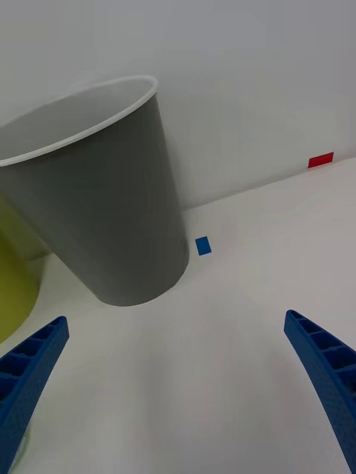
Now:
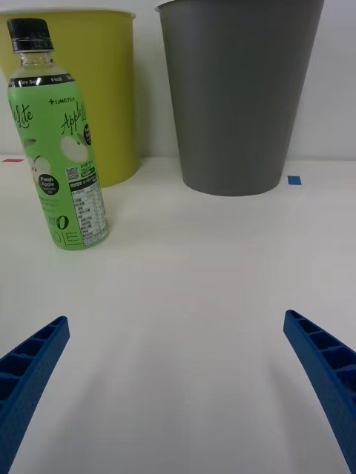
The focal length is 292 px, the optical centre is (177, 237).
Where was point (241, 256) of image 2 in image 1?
[175, 415]
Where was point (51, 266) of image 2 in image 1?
out of view
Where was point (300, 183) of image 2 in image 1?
[209, 248]
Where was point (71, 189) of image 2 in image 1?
out of view
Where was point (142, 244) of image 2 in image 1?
[69, 436]
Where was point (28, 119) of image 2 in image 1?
out of view
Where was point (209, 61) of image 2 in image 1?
[55, 212]
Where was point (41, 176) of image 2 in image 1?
out of view
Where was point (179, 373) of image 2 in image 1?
out of view
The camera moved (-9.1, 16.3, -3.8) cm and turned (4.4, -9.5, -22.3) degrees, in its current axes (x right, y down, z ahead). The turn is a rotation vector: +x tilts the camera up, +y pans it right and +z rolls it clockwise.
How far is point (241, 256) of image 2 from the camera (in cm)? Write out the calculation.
Match in image 1: (175, 415)
Lens distortion: small
Corrected for the turn = (175, 415) rotated by (-4.4, 9.5, 22.3) degrees = (148, 440)
Shift in y = 440 - 256 = 184 px
Pixels from centre = 440 - 237 = 203 px
Depth = (focal length * move down - pixels from centre * move ahead) / shift = (292 * 16.3 - 203 * (-3.8)) / 184 = (4759.6 - (-771.4)) / 184 = 5531 / 184 = 30.1 cm
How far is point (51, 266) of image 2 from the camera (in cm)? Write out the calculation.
Match in image 1: out of view, so can't triangulate
Depth: about 29.7 cm
